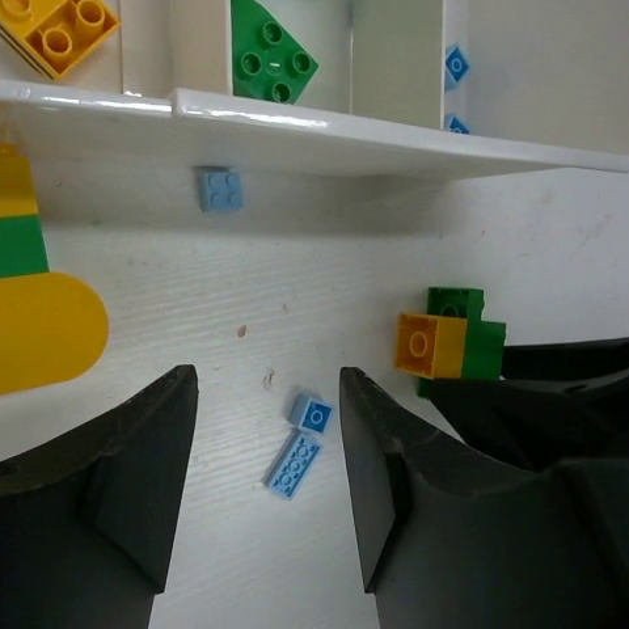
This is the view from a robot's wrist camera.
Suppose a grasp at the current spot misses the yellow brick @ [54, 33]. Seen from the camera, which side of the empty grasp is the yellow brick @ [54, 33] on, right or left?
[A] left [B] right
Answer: [A] left
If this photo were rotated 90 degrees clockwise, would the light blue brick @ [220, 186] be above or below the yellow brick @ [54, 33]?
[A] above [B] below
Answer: [B] below
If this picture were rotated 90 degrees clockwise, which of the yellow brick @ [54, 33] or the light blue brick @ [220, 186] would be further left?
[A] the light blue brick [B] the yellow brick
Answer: [A] the light blue brick
